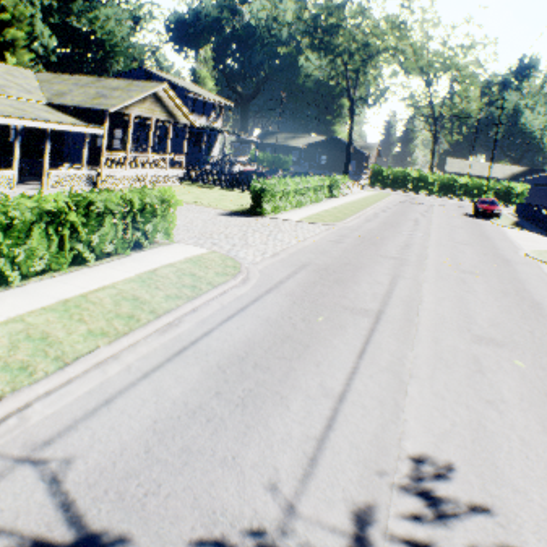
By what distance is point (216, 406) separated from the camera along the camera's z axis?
723cm

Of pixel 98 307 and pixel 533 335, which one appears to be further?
pixel 533 335

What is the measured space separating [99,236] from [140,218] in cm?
197

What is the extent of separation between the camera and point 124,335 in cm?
880

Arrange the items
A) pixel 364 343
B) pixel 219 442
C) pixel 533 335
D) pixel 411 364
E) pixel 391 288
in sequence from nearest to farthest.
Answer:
1. pixel 219 442
2. pixel 411 364
3. pixel 364 343
4. pixel 533 335
5. pixel 391 288

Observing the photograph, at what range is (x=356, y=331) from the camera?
11.1 m

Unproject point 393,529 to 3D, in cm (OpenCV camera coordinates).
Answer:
(114, 245, 548)

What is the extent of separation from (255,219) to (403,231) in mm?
8646

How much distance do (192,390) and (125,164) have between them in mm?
25990

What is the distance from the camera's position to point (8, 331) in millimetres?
8210

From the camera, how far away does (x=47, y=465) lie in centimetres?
553

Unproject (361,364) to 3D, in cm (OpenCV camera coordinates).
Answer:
(149, 152, 942)

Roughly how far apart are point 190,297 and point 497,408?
6123 millimetres

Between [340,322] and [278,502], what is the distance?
626 cm

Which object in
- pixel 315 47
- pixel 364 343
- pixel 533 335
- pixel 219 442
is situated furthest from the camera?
pixel 315 47

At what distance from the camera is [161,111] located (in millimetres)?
33170

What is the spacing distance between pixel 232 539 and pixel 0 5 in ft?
189

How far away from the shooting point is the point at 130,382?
24.7 feet

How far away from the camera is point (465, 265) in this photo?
20645 millimetres

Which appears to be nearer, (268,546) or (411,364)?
(268,546)

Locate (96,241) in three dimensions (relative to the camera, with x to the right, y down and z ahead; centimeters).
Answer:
(-442, -85, 1266)

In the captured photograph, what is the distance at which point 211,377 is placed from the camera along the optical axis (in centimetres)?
805

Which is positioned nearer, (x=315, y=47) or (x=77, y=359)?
(x=77, y=359)
